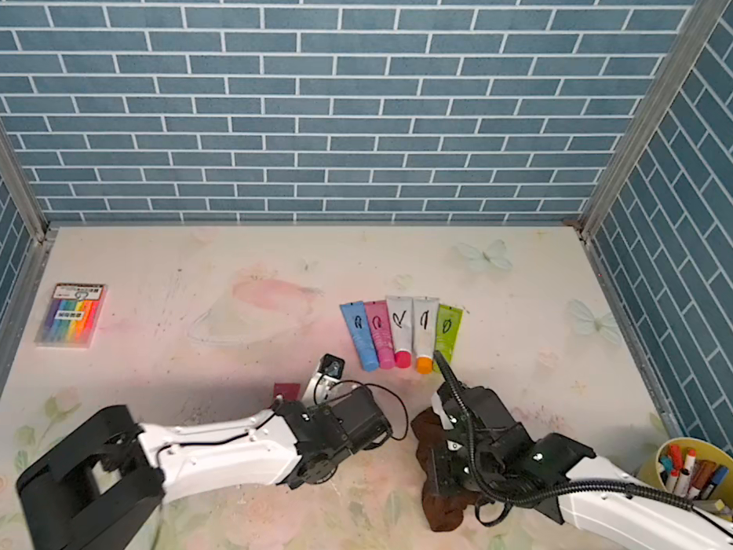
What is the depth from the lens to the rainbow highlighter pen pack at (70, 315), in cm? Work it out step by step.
Edges: (62, 347), (78, 283)
Physical span ≈ 12.5 cm
Apparent span = sqrt((78 - 62)^2 + (347 - 283)^2) = 66 px
Focal length ≈ 580 px
Depth = focal length * physical span / apparent span = 580 * 12.5 / 66 = 109.8 cm
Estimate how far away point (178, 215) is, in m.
1.257
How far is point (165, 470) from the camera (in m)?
0.477
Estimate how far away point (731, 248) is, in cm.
87.4
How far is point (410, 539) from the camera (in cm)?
83.6
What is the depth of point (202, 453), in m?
0.515
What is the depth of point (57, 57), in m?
0.977
